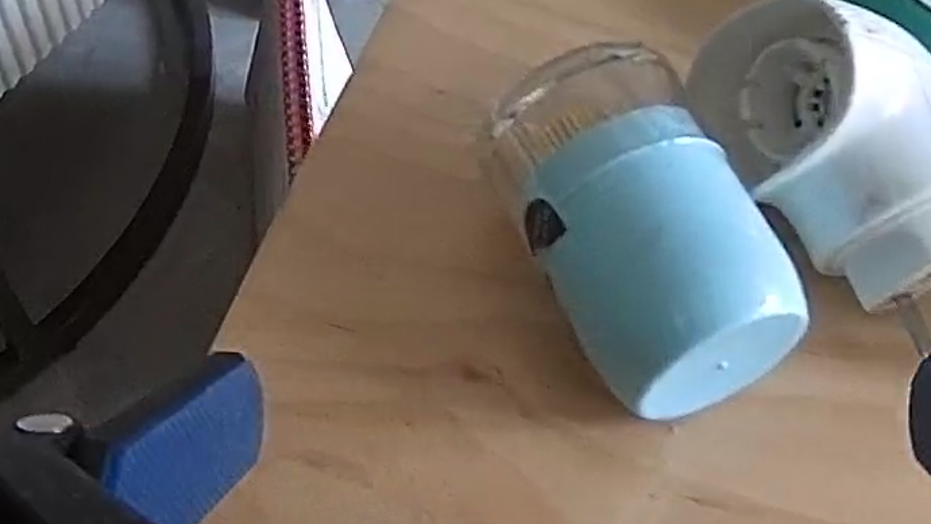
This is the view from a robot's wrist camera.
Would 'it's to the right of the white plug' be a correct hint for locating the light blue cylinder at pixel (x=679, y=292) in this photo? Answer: no
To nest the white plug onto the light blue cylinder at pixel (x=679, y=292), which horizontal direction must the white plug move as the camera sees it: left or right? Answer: left
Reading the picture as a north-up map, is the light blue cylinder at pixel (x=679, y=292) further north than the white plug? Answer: no
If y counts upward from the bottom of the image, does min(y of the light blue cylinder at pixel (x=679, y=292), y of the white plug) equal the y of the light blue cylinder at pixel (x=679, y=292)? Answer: yes
